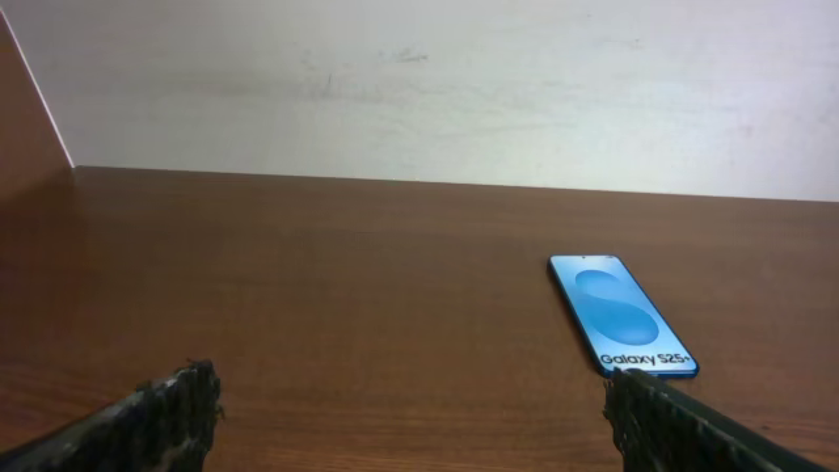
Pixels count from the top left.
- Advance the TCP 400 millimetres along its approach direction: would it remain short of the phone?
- no
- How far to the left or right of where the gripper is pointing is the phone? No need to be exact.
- 171 millimetres to the right
